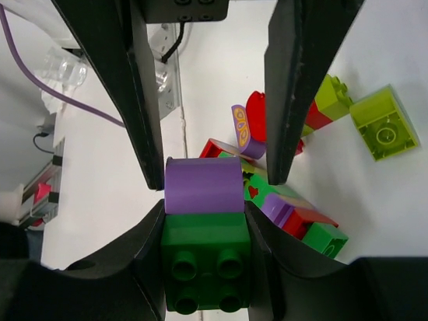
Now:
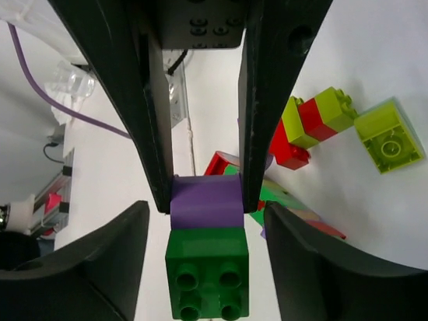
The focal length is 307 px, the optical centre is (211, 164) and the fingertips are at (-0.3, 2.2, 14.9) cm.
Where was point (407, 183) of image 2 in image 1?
[401, 171]
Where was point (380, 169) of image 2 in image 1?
[375, 156]
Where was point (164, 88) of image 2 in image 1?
[150, 60]
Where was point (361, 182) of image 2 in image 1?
[355, 170]
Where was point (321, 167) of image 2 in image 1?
[315, 155]
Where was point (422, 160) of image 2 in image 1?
[416, 148]
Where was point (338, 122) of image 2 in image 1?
[333, 109]
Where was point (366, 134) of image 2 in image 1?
[362, 121]
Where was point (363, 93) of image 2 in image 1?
[358, 82]
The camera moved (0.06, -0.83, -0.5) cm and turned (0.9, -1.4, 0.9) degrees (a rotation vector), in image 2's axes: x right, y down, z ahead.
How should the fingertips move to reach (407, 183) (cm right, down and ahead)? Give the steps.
Same point in image 1: (401, 171)
Lens distortion: small
Without the rotation = (401, 171) rotated by (-0.9, 1.4, -0.9) degrees = (412, 173)
Parallax in y = 173 - 183 = -10 px
Pixels from centre = 173 - 164 = 9 px
Depth = (focal length * move down - pixels from centre * move ahead) / parallax = (307 * (-0.83) - 9 * (-0.5)) / (-10) = (-254.81 - (-4.5)) / (-10) = -250.31 / (-10) = 25.0 cm
Right of the camera = (x - centre x) * depth / focal length = (407 - 211) * 25.0 / 307 = 16.0 cm
Down from the camera = (y - centre y) * depth / focal length = (183 - 164) * 25.0 / 307 = 1.5 cm
Offset = (right, down, depth) - fingertips = (16.0, 1.5, 25.0) - (-0.3, 2.2, 14.9) = (16.3, -0.7, 10.1) cm
Between the fingers? no
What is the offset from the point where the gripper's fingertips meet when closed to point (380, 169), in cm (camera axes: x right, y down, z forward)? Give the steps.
Same point in image 1: (375, 156)
Lens distortion: small
Without the rotation = (375, 156) rotated by (-0.9, 1.4, -0.9) degrees = (385, 158)
Parallax in y = 158 - 169 = -11 px
Pixels from centre = 158 - 164 = -6 px
Depth = (focal length * move down - pixels from centre * move ahead) / parallax = (307 * (-0.83) - (-6) * (-0.5)) / (-11) = (-254.81 - 3) / (-11) = -257.81 / (-11) = 23.4 cm
Right of the camera ≈ 13.0 cm
Down from the camera ≈ 0.3 cm
Offset = (right, down, depth) - fingertips = (13.0, 0.3, 23.4) - (-0.3, 2.2, 14.9) = (13.3, -1.9, 8.5) cm
Between the fingers? no
